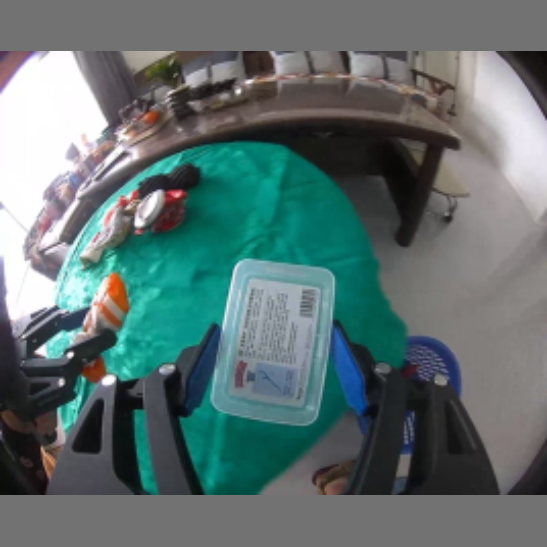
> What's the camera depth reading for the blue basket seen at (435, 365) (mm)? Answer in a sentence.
Looking through the camera, the blue basket seen at (435, 365) is about 358mm away.
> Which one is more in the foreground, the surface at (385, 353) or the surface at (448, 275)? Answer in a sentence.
Between the surface at (385, 353) and the surface at (448, 275), the one more in the foreground is the surface at (385, 353).
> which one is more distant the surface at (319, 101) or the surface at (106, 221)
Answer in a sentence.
Of the surface at (319, 101) and the surface at (106, 221), the one with the larger depth is the surface at (319, 101).
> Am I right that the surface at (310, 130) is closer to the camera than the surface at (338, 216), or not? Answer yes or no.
No.
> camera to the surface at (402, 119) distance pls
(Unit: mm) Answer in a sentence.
Seen from the camera, the surface at (402, 119) lies at a depth of 329mm.
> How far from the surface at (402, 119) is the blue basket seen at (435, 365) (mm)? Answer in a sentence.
A string stretched from the blue basket seen at (435, 365) to the surface at (402, 119) would measure 601mm.
